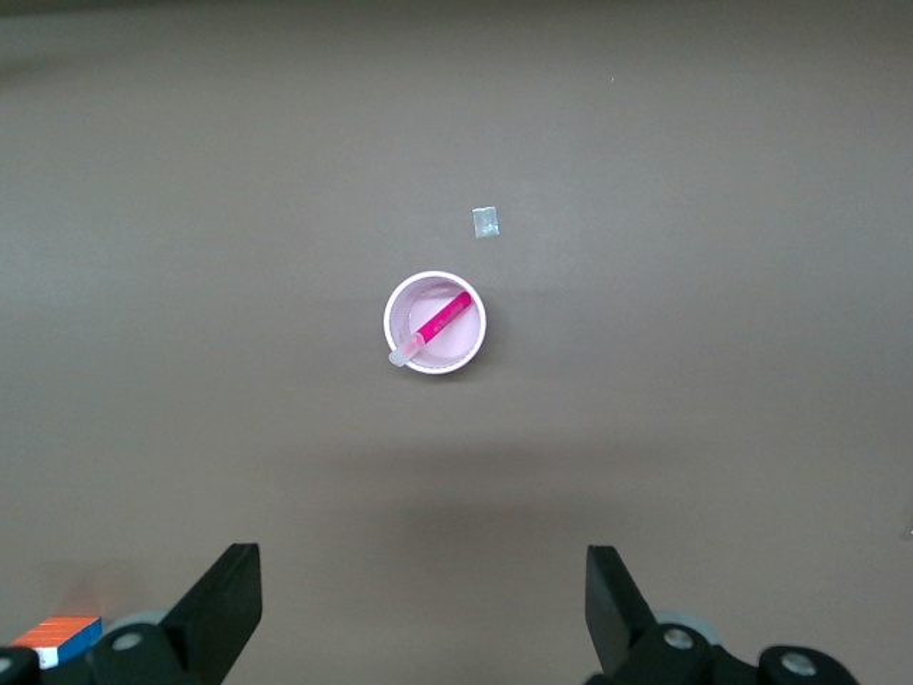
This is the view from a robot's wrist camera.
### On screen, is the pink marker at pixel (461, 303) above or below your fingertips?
above

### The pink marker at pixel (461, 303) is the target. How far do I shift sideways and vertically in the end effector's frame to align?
right 1.0 cm, up 7.3 cm

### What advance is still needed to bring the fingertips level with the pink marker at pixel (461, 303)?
approximately 36.9 cm

